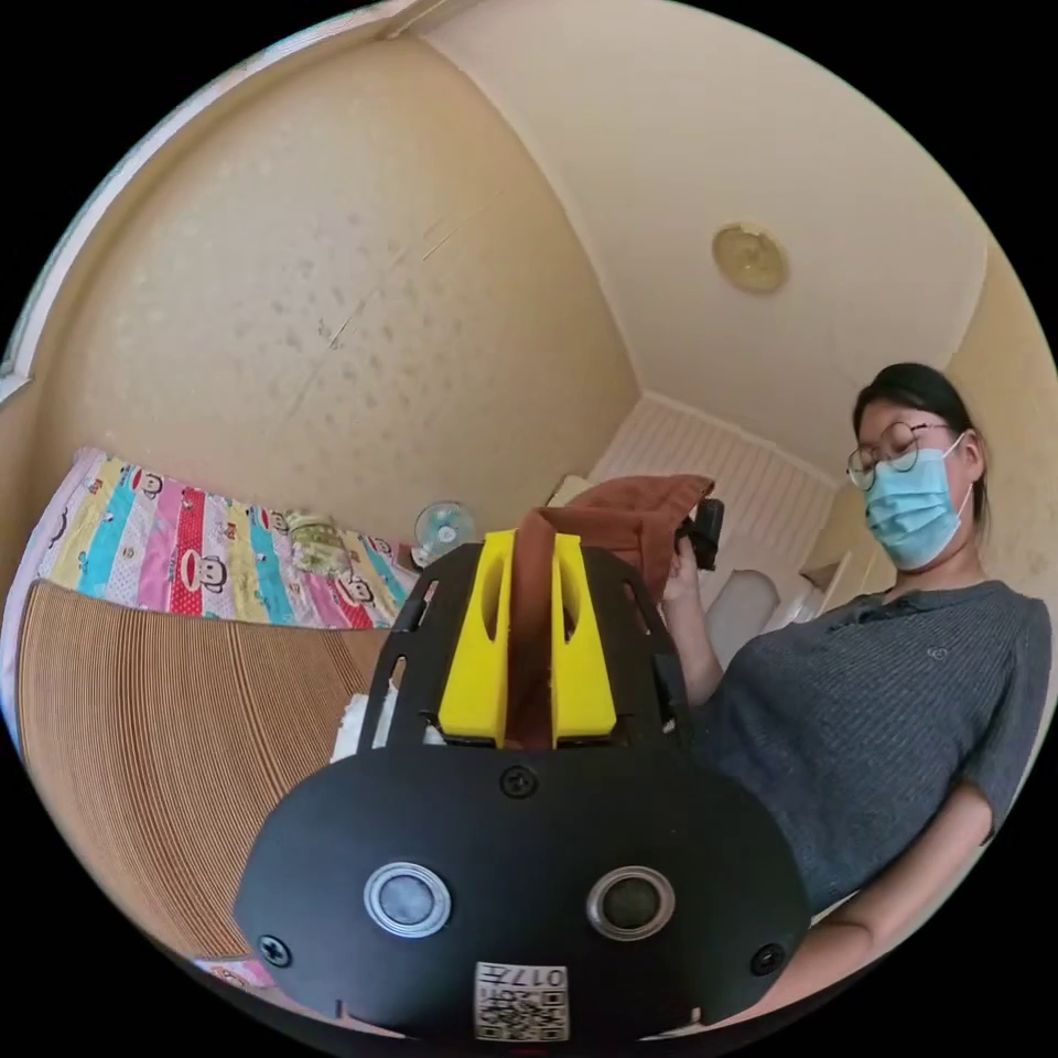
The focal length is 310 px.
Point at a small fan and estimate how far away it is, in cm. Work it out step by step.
Pixel: (442, 527)
Endpoints: (417, 541), (468, 513)
Size in pixels = sqrt((468 - 417)^2 + (541 - 513)^2) = 58 px
Real size ≈ 34.1 cm
Depth = focal length * real size / size in pixels = 310 * 34.1 / 58 = 182.3 cm
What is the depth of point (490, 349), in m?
1.72
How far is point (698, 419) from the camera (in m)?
2.78
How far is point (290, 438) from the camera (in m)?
1.12
